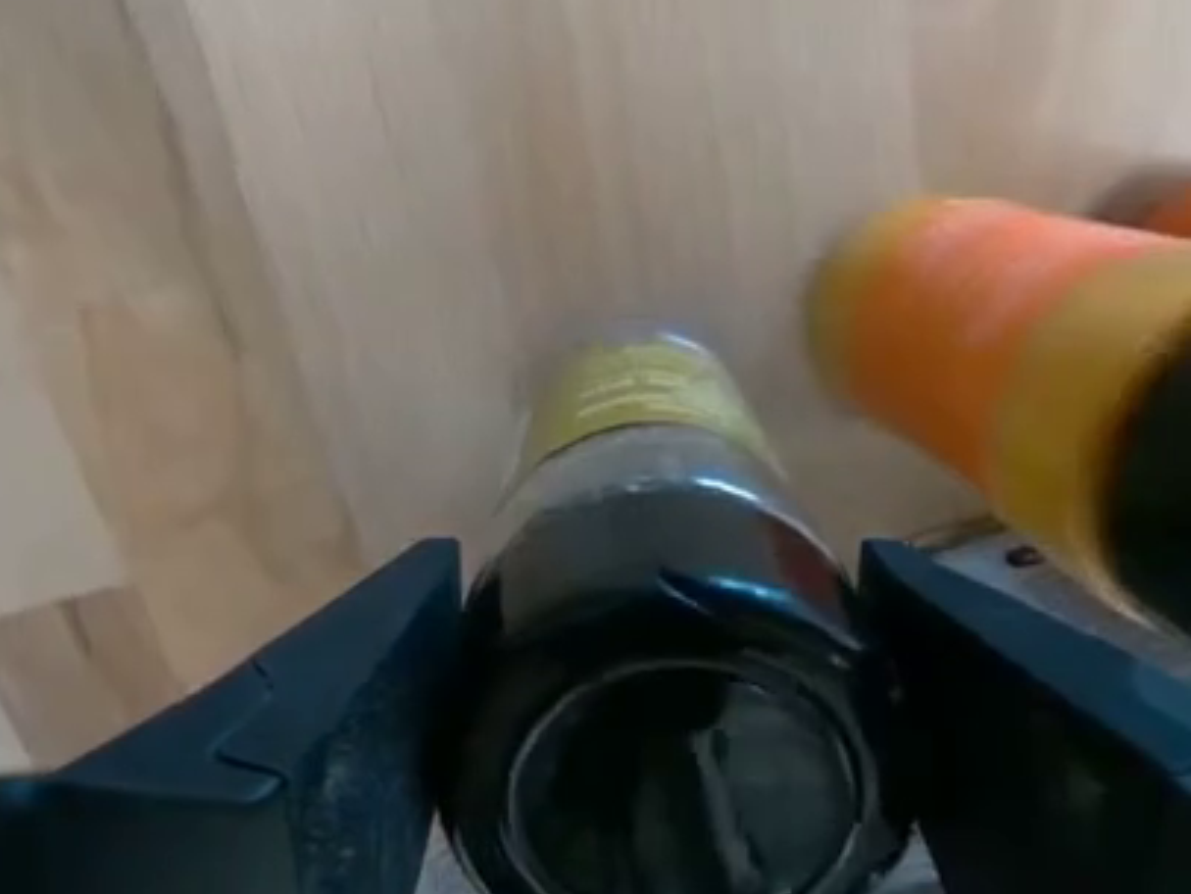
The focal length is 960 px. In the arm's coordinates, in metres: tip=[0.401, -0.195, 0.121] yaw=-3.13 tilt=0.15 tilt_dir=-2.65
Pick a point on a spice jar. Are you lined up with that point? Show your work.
Spice jar: pixel (660, 739)
Spot straight below the gripper: (663, 578)
Gap right in the image: about -0.008 m
Gap up in the image: about 0.001 m
Image right, in the arm's axes = (cos(yaw), sin(yaw)) = (cos(-3.13), sin(-3.13)) = (-1.000, -0.012)
Image up, in the arm's axes = (-sin(yaw), cos(yaw)) = (0.012, -1.000)
Move = gap right * image right + gap up * image up = -0.008 * (-1.000, -0.012) + 0.001 * (0.012, -1.000) = (0.008, -0.001) m
Target = tip + move = (0.401, -0.195) + (0.008, -0.001) = (0.409, -0.196) m
Distance to move = sqrt(0.008^2 + (-0.001)^2) = 0.008 m
Lined up (within 0.02 m)? 0.008 < 0.02, so yes
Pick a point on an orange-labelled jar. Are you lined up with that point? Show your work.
Orange-labelled jar: pixel (1086, 383)
Spot straight below the gripper: (663, 578)
Gap right in the image: about 0.053 m
Gap up in the image: about 0.019 m
Image right, in the arm's axes = (cos(yaw), sin(yaw)) = (cos(-3.13), sin(-3.13)) = (-1.000, -0.012)
Image up, in the arm's axes = (-sin(yaw), cos(yaw)) = (0.012, -1.000)
Move = gap right * image right + gap up * image up = 0.053 * (-1.000, -0.012) + 0.019 * (0.012, -1.000) = (-0.053, -0.020) m
Target = tip + move = (0.401, -0.195) + (-0.053, -0.020) = (0.348, -0.215) m
Distance to move = sqrt((-0.053)^2 + (-0.020)^2) = 0.057 m
Lined up (within 0.02 m)? 0.057 >= 0.02, so no
